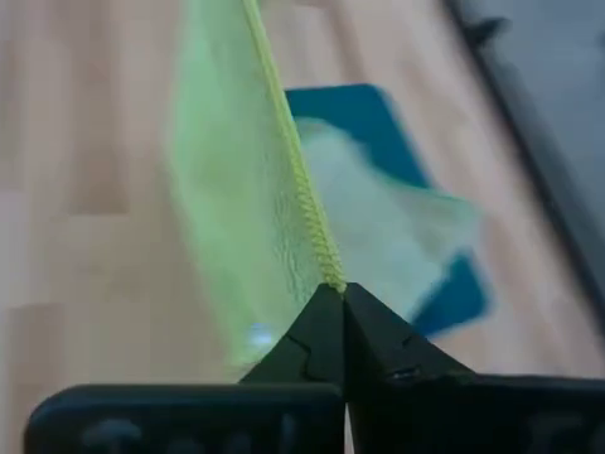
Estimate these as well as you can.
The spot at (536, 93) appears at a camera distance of two thousand two hundred twenty millimetres.
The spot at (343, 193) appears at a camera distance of three hundred twenty-eight millimetres.
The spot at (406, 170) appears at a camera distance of four hundred eleven millimetres.
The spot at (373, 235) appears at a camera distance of three hundred twenty-five millimetres.
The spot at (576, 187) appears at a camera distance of one thousand nine hundred eighty-five millimetres.
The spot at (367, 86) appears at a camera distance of four hundred twenty-seven millimetres.
